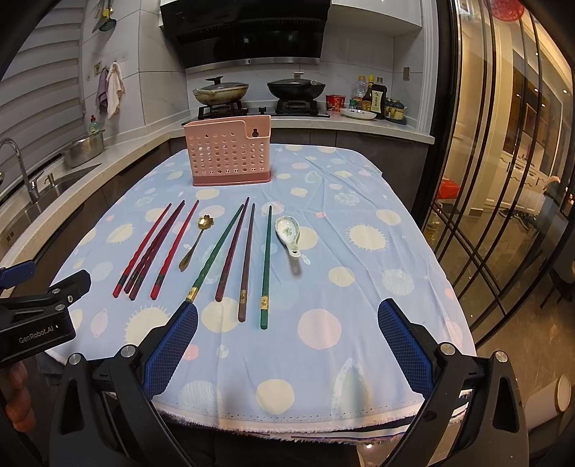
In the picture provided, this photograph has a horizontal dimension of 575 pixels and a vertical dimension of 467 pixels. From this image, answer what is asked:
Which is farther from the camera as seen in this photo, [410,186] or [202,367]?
[410,186]

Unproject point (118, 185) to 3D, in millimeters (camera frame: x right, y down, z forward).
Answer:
(-596, -197, 592)

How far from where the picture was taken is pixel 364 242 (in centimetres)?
33.3

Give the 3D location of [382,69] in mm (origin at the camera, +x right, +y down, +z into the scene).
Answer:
(650, -1202, 1107)

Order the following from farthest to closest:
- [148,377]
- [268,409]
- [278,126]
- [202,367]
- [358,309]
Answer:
1. [278,126]
2. [358,309]
3. [202,367]
4. [268,409]
5. [148,377]

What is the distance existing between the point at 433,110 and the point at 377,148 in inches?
16.66

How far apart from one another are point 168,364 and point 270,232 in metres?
0.279

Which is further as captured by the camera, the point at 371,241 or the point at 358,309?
the point at 371,241

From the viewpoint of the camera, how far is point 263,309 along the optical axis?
232 mm

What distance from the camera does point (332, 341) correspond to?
0.687ft

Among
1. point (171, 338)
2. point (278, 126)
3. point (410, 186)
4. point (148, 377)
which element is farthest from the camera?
point (410, 186)

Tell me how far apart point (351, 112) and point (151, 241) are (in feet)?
3.514

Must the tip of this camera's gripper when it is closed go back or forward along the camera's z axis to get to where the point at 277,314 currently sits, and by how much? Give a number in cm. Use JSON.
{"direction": "forward", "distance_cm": 10.5}

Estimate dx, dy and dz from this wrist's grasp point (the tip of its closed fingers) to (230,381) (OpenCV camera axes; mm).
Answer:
(-55, 93, 43)

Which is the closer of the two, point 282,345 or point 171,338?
point 171,338

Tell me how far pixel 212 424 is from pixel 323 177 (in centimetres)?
51.1

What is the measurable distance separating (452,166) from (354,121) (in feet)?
2.290

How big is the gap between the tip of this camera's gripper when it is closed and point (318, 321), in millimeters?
115

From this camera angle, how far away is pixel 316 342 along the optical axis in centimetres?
20.9

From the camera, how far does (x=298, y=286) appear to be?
267 millimetres

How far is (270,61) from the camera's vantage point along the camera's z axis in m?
1.076

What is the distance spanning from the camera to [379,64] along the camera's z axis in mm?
1087

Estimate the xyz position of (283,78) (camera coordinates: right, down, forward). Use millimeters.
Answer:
(-40, -1084, 1193)

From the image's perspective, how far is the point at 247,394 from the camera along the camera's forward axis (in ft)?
0.539

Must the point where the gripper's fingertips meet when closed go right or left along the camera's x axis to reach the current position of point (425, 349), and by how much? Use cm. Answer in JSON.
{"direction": "right", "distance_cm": 5.2}

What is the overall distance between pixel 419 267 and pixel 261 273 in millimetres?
230

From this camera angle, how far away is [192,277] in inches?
10.70
